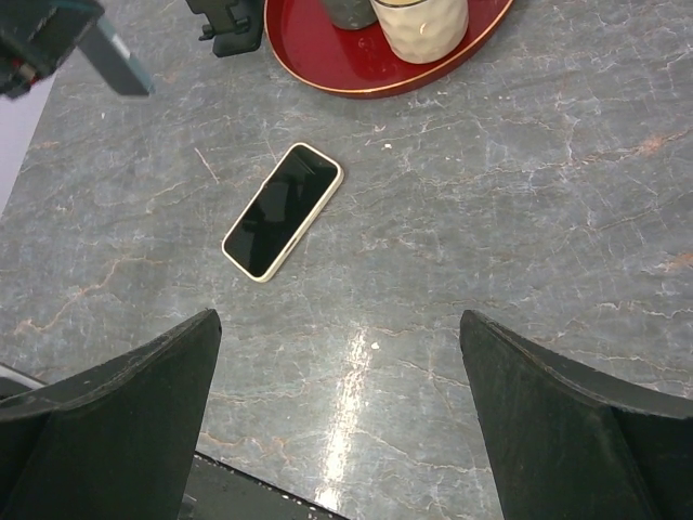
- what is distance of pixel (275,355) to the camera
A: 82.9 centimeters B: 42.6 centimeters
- B
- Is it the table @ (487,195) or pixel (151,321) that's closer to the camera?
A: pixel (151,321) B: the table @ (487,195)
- B
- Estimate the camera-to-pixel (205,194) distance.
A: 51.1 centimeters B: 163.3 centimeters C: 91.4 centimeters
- A
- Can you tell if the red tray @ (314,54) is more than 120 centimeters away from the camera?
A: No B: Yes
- A
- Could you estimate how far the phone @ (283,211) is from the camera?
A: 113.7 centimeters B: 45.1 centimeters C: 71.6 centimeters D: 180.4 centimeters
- B
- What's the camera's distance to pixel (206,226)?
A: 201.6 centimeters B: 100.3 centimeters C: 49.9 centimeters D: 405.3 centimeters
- C
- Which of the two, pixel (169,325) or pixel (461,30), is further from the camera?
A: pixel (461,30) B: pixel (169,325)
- B
